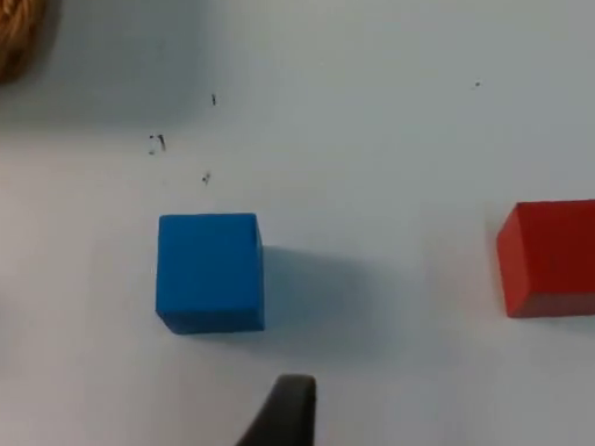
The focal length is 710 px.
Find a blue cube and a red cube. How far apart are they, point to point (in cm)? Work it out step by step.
Blue cube: at (209, 271), depth ≈ 34.5 cm
Red cube: at (560, 257), depth ≈ 34.8 cm
Gap across the image ≈ 17.2 cm
Depth gap = 34.8 - 34.5 = 0.3 cm
Distance = √(gap across the image² + depth gap²) = √(17.2² + 0.3²) = 17.2 cm
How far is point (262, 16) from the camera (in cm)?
46.6
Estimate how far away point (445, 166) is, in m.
0.424
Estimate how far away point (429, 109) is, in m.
0.439
